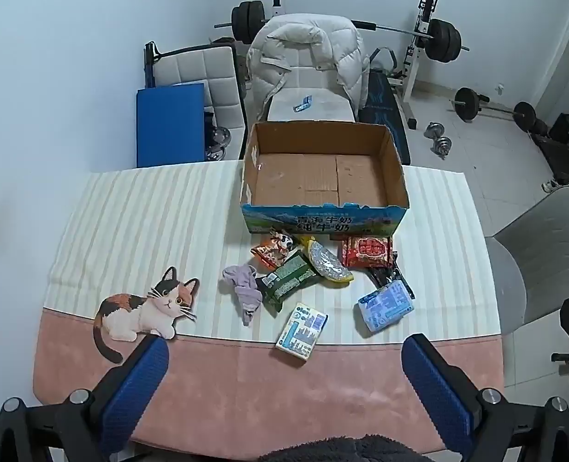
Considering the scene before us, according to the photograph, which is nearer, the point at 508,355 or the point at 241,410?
the point at 241,410

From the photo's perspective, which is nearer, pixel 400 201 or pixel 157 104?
pixel 400 201

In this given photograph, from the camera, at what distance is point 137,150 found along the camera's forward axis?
999 mm

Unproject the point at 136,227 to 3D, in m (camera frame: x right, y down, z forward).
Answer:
(-0.367, -0.015, 0.639)

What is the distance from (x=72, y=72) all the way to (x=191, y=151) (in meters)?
0.565

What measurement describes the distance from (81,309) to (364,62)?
4.913 ft

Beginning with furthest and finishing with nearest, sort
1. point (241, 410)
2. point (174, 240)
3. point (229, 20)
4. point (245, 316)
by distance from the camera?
point (229, 20) > point (174, 240) > point (245, 316) > point (241, 410)

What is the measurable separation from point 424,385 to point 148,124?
3.873ft

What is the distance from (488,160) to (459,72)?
84.7 cm

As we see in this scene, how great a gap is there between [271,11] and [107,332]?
1.893 meters

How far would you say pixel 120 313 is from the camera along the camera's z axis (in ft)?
1.737

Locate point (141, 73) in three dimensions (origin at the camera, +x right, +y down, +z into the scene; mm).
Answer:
(-578, -660, 927)

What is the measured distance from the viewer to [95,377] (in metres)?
0.456

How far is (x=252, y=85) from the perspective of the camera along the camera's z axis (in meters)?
1.358

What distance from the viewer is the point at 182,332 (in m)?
0.511

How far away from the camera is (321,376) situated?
0.464 metres

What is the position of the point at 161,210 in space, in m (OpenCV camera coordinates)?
(-0.306, -0.055, 0.659)

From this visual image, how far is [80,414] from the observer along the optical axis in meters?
0.057

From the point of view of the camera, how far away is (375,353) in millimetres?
476

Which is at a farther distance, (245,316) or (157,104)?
(157,104)

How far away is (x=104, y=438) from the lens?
2.26 inches

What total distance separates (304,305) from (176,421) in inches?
13.50

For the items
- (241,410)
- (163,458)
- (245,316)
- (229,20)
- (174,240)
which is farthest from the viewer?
(229,20)
